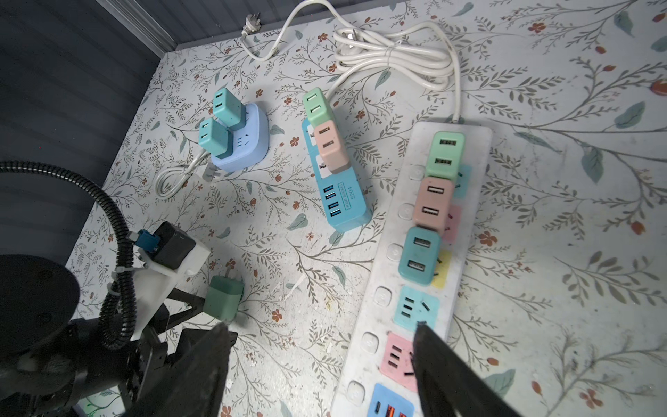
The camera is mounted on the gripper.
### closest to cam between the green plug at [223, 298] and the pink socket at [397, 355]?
the pink socket

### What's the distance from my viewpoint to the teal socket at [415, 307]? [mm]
216 mm

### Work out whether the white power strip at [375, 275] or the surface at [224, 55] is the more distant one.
the surface at [224, 55]

